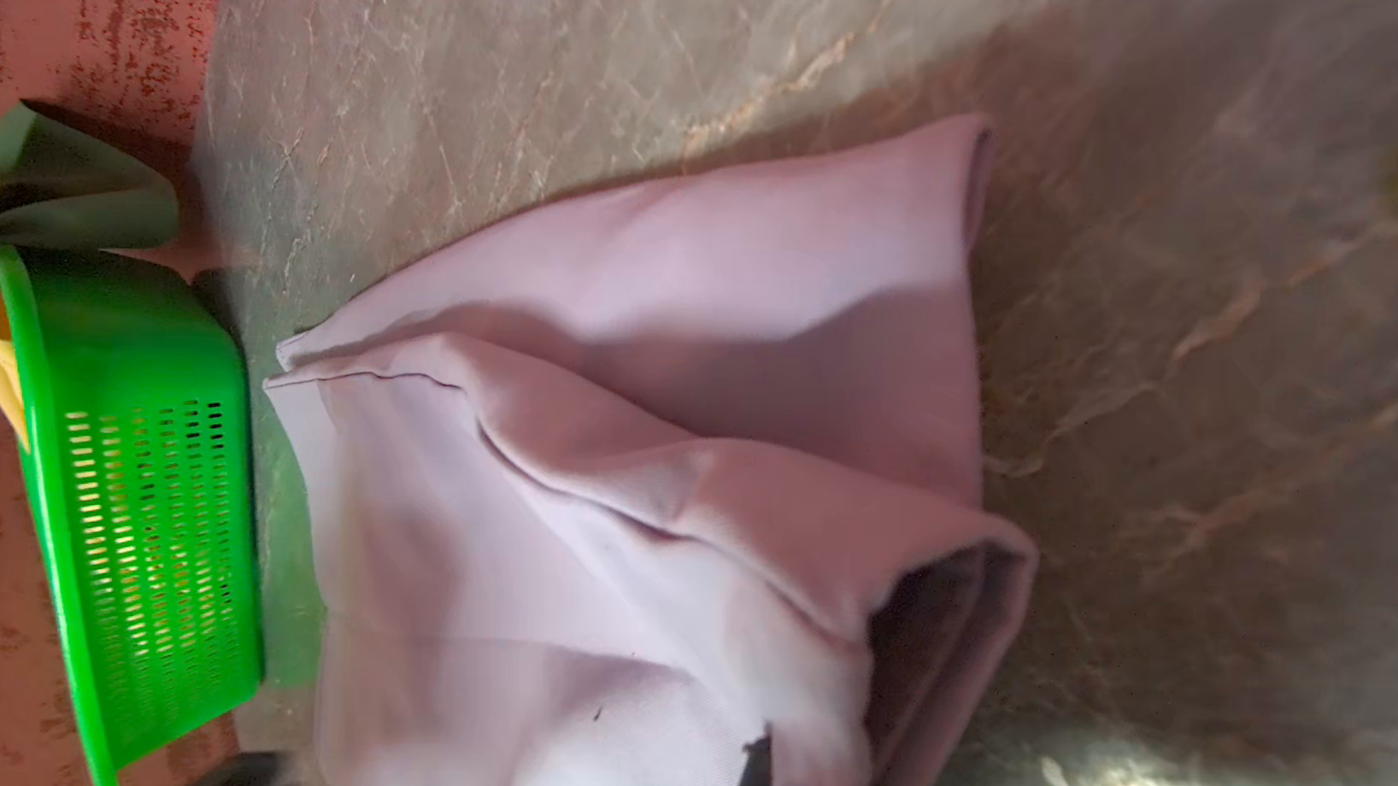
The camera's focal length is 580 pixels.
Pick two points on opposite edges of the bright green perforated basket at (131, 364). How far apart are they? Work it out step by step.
Actual size ≈ 33.6 cm
Edge pixels: (107, 253), (182, 734)
Size in the image = sqrt((182 - 107)^2 + (734 - 253)^2) = 487 px
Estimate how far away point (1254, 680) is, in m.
0.09
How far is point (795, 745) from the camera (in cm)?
8.6
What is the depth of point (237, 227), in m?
0.38
